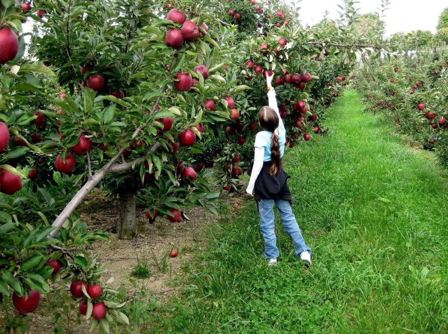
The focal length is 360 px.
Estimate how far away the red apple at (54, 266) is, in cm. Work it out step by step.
Endpoints: (55, 259), (55, 274)
True size ≈ 7.2 cm
Apparent size = 274 − 259 = 15 px
Distance = focal length × true size / apparent size = 360 × 7.2 / 15 = 172.8 cm
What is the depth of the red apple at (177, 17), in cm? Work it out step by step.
Endpoints: (168, 12), (186, 20)
True size ≈ 10.1 cm
Apparent size = √((186 − 168)² + (20 − 12)²) = 20 px
Distance = focal length × true size / apparent size = 360 × 10.1 / 20 = 181.8 cm
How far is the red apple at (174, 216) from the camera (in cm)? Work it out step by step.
Endpoints: (167, 215), (181, 215)
True size ≈ 10.8 cm
Apparent size = 181 − 167 = 14 px
Distance = focal length × true size / apparent size = 360 × 10.8 / 14 = 277.7 cm
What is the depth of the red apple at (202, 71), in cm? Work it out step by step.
Endpoints: (194, 66), (208, 76)
True size ≈ 10.6 cm
Apparent size = √((208 − 194)² + (76 − 66)²) = 17 px
Distance = focal length × true size / apparent size = 360 × 10.6 / 17 = 224.5 cm
